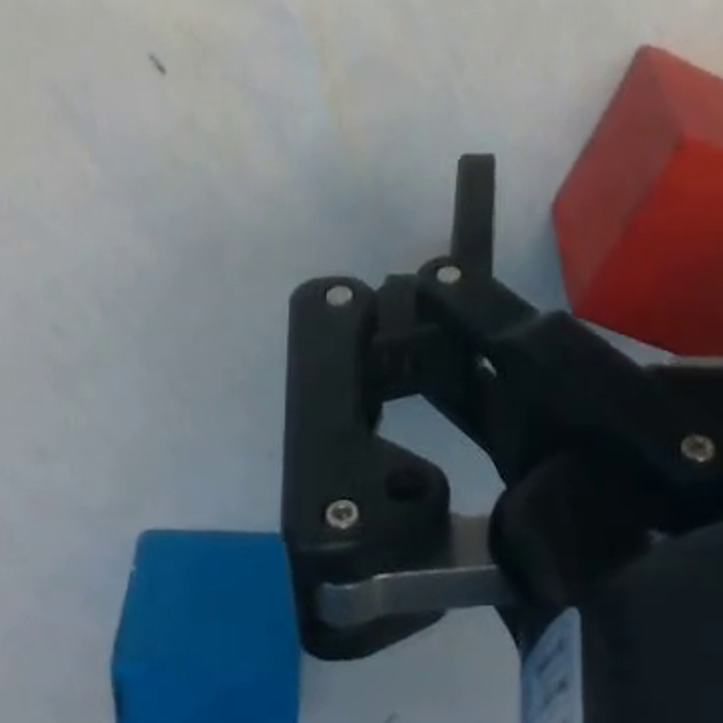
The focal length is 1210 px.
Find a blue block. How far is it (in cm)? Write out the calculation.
Pixel: (204, 672)
Endpoints: (114, 651), (297, 655)
Size in pixels = sqrt((297 - 114)^2 + (655 - 651)^2) = 183 px
Real size: about 4.8 cm
Distance = focal length * real size / size in pixels = 1210 * 4.8 / 183 = 31.7 cm
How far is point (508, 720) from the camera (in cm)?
42.8
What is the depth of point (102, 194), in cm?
29.4
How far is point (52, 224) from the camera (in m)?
0.30
